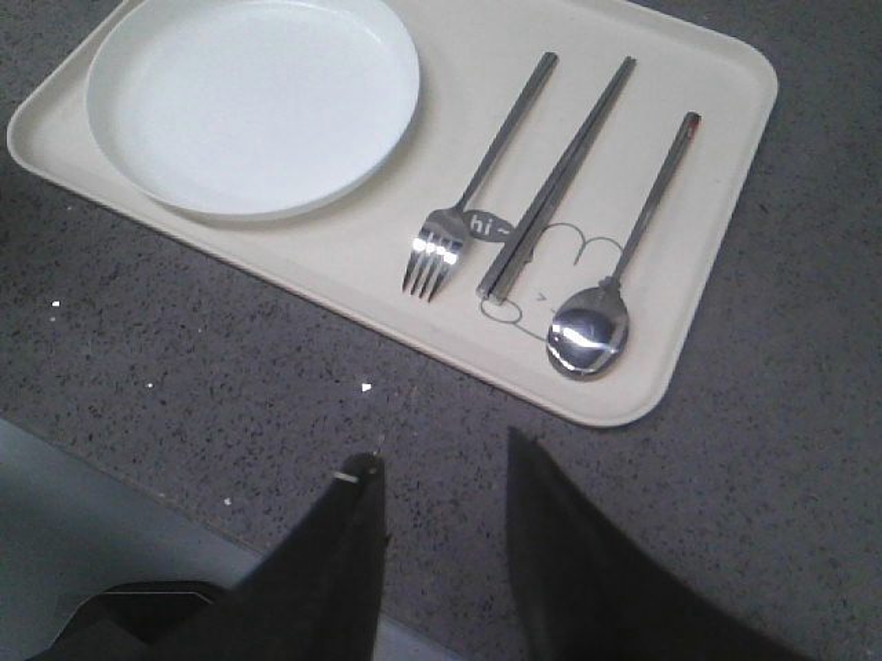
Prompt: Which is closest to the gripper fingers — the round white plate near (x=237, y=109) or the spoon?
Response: the spoon

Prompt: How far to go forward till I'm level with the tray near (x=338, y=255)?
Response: 24.1 centimeters

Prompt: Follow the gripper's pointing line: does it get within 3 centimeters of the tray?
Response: no

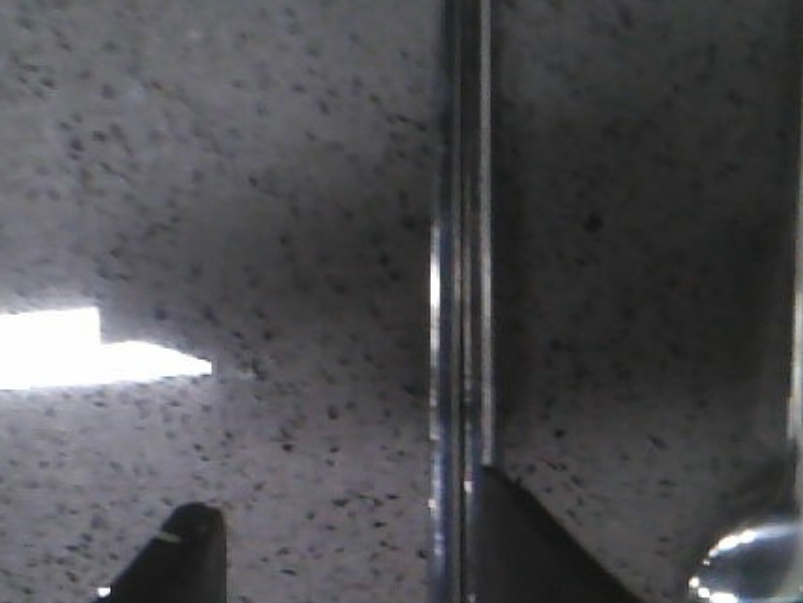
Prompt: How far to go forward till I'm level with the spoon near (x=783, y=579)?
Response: 5.9 centimeters

